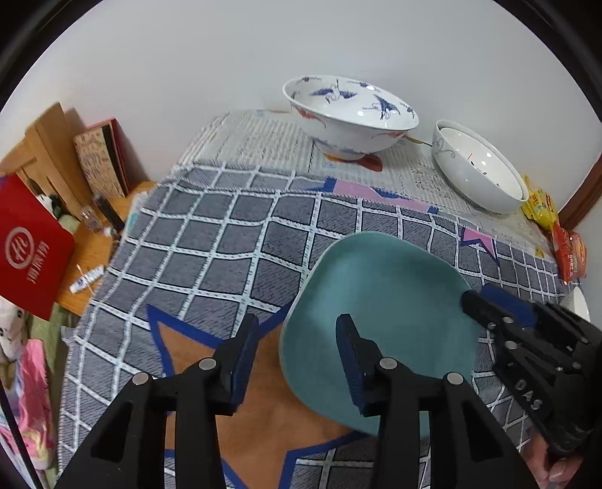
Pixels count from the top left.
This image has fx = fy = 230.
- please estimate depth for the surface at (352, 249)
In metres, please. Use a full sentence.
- The surface at (352, 249) lies at roughly 0.166 m from the camera.
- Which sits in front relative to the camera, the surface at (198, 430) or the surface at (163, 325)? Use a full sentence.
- Looking at the surface at (198, 430) and the surface at (163, 325), what sits nearer the lens is the surface at (198, 430).
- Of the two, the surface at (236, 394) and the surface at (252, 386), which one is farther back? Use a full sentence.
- Out of the surface at (236, 394) and the surface at (252, 386), the one further from the camera is the surface at (252, 386).
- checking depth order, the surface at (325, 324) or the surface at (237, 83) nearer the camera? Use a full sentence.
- Of the surface at (325, 324) and the surface at (237, 83), the camera is closer to the surface at (325, 324).
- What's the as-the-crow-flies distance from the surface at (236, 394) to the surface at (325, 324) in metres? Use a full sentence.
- The surface at (236, 394) and the surface at (325, 324) sit about 0.091 m from each other.
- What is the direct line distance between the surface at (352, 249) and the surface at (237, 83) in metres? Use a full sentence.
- In the real scene, the surface at (352, 249) and the surface at (237, 83) are separated by 0.365 m, point to point.
